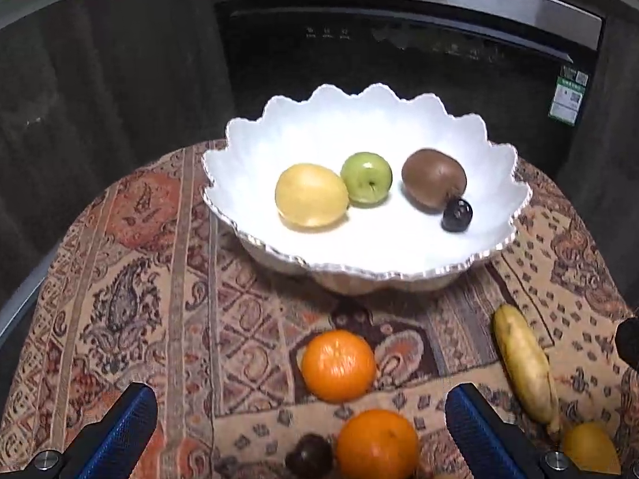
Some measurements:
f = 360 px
Would the brown kiwi @ 432,175 get closer to the centre if the camera's view shifted right? yes
Which way, leftward or rightward in the camera's view, must the lemon @ 310,194 be slid to knock into the brown kiwi @ 432,175? rightward
